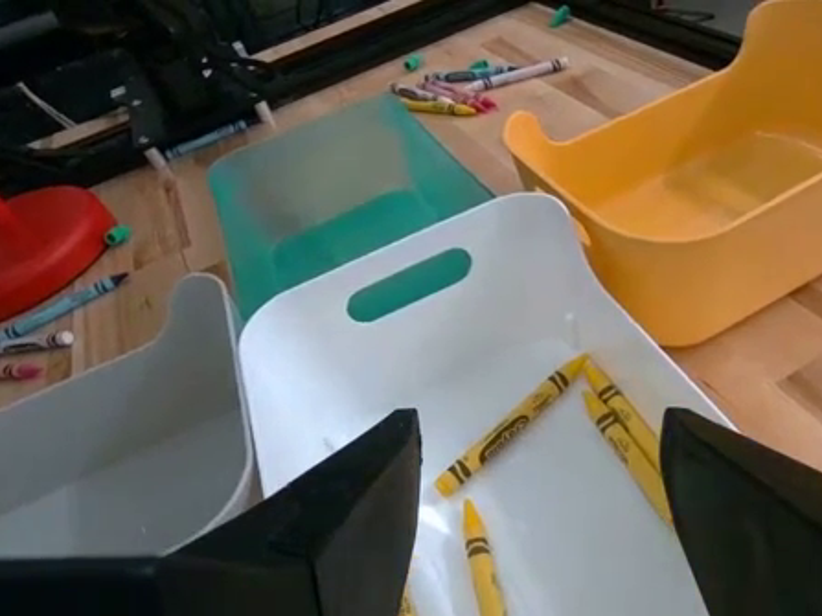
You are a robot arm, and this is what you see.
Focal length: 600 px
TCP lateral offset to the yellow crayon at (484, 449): 0.015 m left
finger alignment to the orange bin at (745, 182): 0.137 m right; 0.014 m up
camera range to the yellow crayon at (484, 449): 0.259 m
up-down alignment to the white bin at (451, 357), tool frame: 0.057 m down
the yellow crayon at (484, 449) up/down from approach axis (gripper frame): 0.084 m down
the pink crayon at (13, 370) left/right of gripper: left
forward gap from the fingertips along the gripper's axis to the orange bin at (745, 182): 0.264 m
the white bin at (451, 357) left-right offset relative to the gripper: 0.031 m left
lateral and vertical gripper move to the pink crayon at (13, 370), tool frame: 0.310 m left; 0.097 m down
